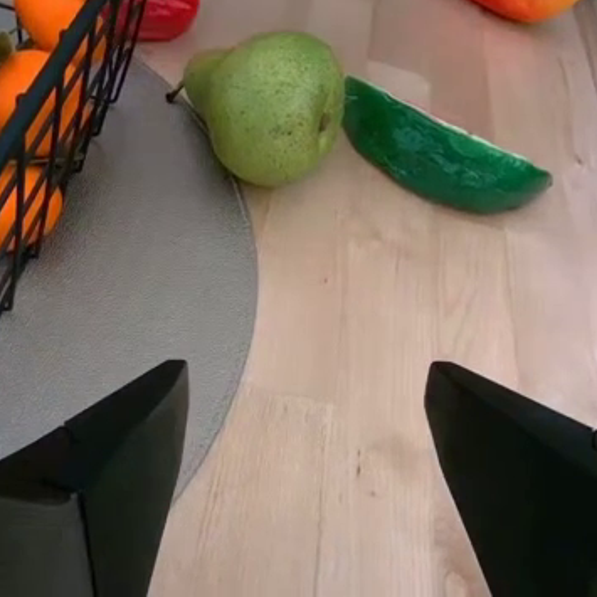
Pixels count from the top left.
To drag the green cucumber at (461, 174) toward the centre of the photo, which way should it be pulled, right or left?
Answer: left
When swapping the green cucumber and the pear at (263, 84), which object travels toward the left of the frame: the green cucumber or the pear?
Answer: the green cucumber
